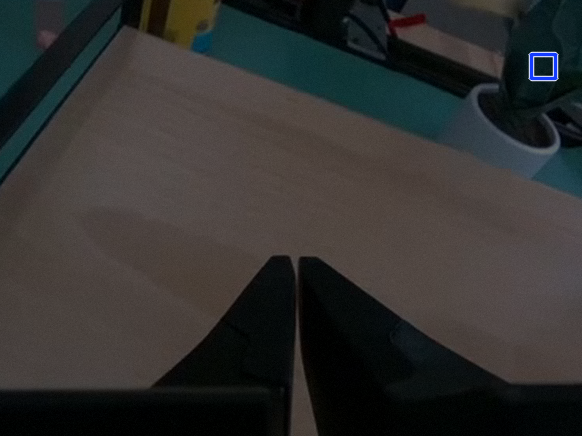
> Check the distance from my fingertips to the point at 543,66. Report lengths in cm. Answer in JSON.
{"value_cm": 41}
